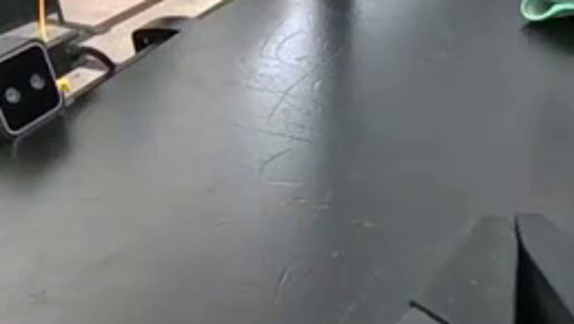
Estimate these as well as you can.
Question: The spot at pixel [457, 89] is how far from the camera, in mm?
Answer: 449 mm

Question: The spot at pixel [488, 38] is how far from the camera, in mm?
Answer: 513 mm

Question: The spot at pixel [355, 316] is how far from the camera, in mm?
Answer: 291 mm

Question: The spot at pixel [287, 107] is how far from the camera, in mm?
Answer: 449 mm

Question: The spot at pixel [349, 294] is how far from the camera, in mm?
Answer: 303 mm

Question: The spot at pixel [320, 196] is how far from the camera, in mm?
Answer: 365 mm

